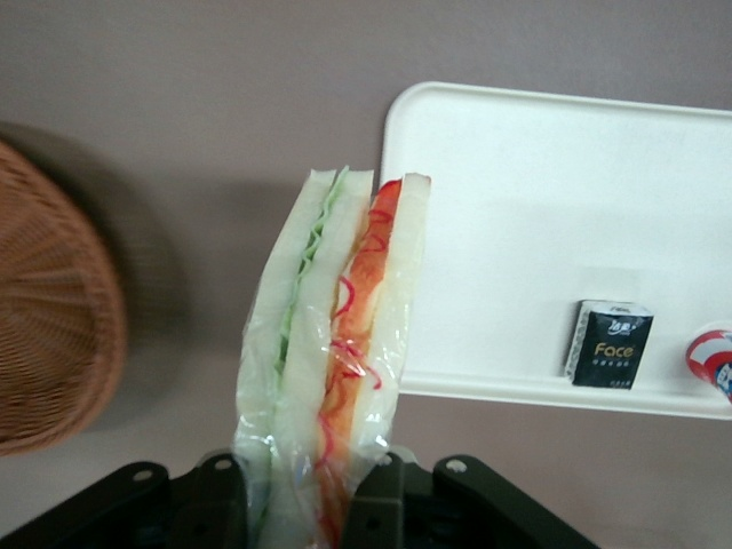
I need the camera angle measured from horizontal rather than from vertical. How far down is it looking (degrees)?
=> 71
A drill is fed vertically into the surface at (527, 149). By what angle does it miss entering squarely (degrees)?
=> 0
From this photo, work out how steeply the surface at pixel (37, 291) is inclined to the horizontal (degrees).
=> 1
